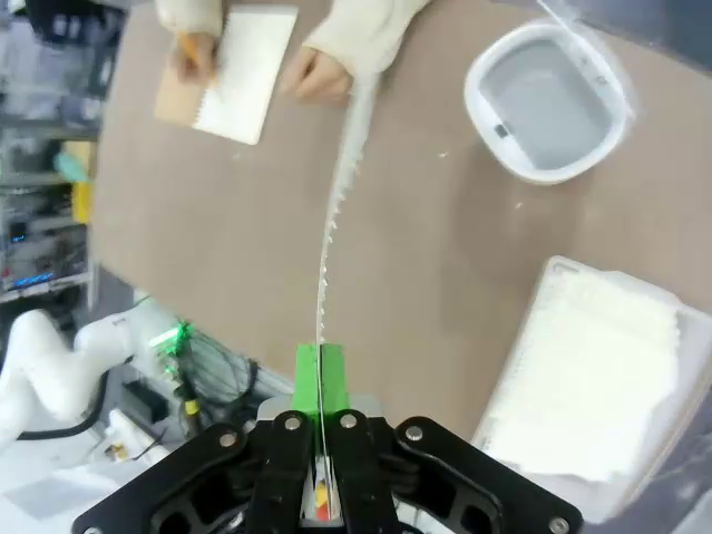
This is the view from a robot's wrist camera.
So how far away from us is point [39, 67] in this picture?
roughly 1522mm
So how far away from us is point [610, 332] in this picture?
roughly 398mm
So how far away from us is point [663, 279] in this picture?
roughly 374mm
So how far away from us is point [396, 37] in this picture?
roughly 428mm
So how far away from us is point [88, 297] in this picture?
roughly 2346mm
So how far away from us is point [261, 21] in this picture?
roughly 537mm
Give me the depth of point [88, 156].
roughly 1647mm
